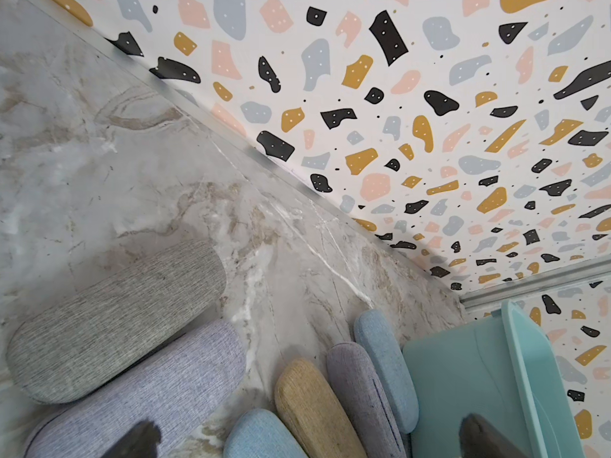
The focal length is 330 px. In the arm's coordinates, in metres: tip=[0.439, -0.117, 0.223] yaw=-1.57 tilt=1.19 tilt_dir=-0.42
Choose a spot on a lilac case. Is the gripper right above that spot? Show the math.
Lilac case: pixel (146, 400)
Going straight down, the gripper lands at: (86, 451)
Gap right in the picture ≈ 0.019 m
Gap up in the picture ≈ 0.028 m
Picture right, in the arm's axes = (cos(yaw), sin(yaw)) = (cos(-1.57), sin(-1.57)) = (0.001, -1.000)
Picture up, in the arm's axes = (-sin(yaw), cos(yaw)) = (1.000, 0.001)
Move = gap right × picture right + gap up × picture up = 0.019 × (0.001, -1.000) + 0.028 × (1.000, 0.001) = (0.028, -0.019) m
Target = tip + move = (0.439, -0.117) + (0.028, -0.019) = (0.467, -0.136) m
Distance to move = √(0.028² + (-0.019)²) = 0.034 m
Lined up (within 0.02 m)? 0.034 ≥ 0.02, so no
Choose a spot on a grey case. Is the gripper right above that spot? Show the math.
Grey case: pixel (116, 317)
Going straight down, the gripper lands at: (86, 451)
Gap right in the picture ≈ -0.015 m (measured in the arm's xy plane; from this camera angle, the point appears right of the landing spot)
Gap up in the picture ≈ 0.073 m
Picture right, in the arm's axes = (cos(yaw), sin(yaw)) = (cos(-1.57), sin(-1.57)) = (0.001, -1.000)
Picture up, in the arm's axes = (-sin(yaw), cos(yaw)) = (1.000, 0.001)
Move = gap right × picture right + gap up × picture up = -0.015 × (0.001, -1.000) + 0.073 × (1.000, 0.001) = (0.073, 0.015) m
Target = tip + move = (0.439, -0.117) + (0.073, 0.015) = (0.512, -0.102) m
Distance to move = √(0.073² + 0.015²) = 0.075 m
Lined up (within 0.02 m)? 0.075 ≥ 0.02, so no
